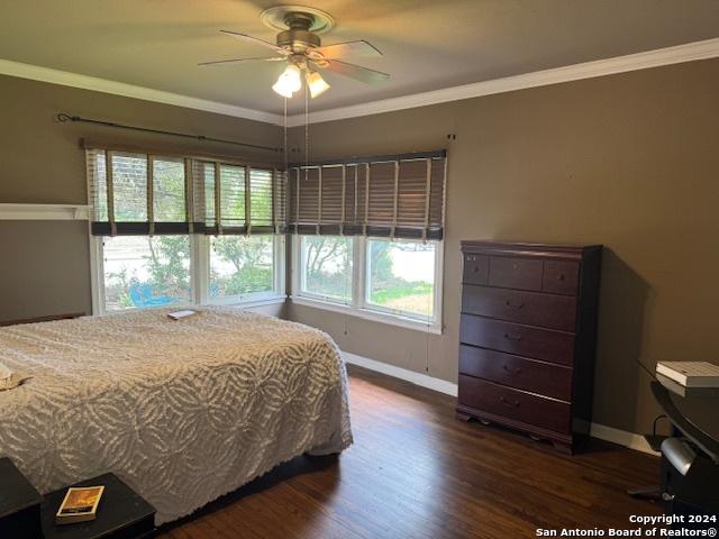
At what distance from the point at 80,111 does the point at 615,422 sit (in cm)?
432

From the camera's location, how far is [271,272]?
5066mm

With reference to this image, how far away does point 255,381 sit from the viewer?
2.42 m

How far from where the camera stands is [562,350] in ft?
9.63

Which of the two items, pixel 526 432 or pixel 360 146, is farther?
pixel 360 146

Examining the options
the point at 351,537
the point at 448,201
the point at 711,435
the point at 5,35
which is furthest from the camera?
the point at 448,201

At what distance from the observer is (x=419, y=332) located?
416 cm

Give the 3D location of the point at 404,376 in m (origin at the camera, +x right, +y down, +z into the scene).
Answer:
(0.40, 0.94, 4.29)

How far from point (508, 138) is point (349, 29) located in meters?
1.54

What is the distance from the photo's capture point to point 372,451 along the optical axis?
2.99 m

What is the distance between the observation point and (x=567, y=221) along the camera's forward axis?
327cm

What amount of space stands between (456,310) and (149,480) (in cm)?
253

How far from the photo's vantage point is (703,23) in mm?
2344

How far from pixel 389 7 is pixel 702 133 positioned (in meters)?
1.91

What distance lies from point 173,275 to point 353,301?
1627 mm

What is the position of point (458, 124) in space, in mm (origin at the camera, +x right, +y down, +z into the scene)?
(766, -1121, 3770)

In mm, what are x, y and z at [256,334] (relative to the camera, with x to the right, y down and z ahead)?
(-571, 359, 2719)

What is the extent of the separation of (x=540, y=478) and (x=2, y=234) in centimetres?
374

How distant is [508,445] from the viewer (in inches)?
122

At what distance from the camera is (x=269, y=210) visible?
16.1 feet

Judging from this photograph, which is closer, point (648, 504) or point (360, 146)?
point (648, 504)

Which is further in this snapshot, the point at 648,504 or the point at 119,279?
the point at 119,279

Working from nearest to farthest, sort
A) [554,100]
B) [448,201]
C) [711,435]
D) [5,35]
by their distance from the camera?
1. [711,435]
2. [5,35]
3. [554,100]
4. [448,201]
